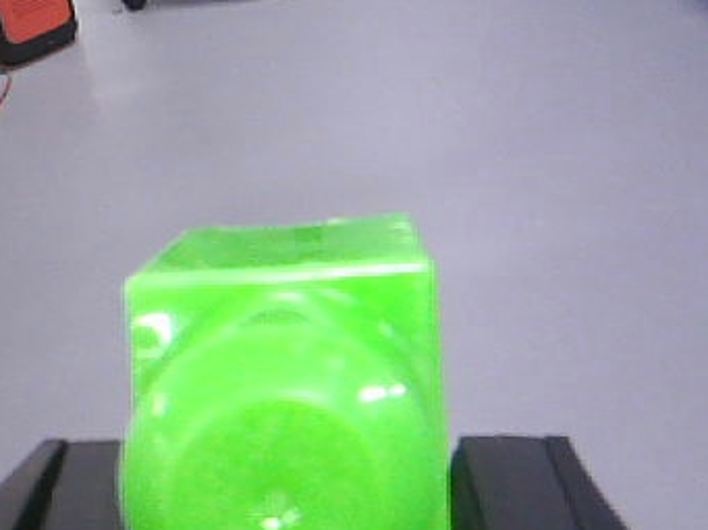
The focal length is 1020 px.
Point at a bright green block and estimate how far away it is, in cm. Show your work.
Pixel: (281, 387)
Edges: (119, 500), (449, 483)
Apparent size = √((449 - 119)² + (500 - 483)²) = 330 px
Physical size ≈ 2.8 cm
Distance from the camera = focal length · physical size / apparent size = 1020 · 2.8 / 330 = 8.7 cm
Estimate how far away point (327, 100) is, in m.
2.138
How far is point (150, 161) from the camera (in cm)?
202.9
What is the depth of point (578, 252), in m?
1.727
